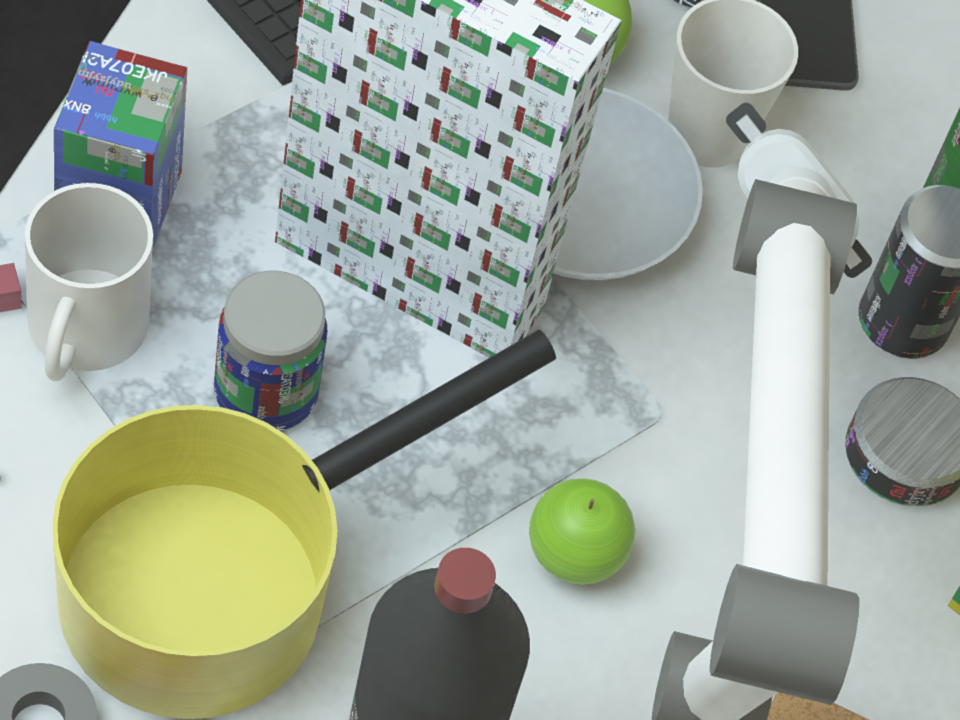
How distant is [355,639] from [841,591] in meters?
0.493

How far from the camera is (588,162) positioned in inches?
75.16

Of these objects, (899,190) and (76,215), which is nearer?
(76,215)

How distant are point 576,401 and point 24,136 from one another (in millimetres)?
1280

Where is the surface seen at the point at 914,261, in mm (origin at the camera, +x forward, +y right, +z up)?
(1774, 286, 65)

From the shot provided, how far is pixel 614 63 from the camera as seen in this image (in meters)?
1.969

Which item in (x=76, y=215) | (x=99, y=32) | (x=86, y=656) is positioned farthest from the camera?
(x=99, y=32)

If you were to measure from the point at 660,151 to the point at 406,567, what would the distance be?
370mm

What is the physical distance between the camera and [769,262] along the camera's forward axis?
150.0 centimetres

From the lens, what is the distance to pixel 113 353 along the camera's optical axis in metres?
1.764

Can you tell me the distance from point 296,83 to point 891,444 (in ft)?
1.507

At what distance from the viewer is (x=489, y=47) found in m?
1.568

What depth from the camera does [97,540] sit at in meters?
1.704

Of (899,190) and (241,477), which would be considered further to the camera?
(899,190)

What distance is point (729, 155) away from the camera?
191.8cm

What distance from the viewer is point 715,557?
1.762m

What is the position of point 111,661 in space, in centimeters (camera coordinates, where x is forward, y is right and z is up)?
(161.0, -22.0, -18.0)
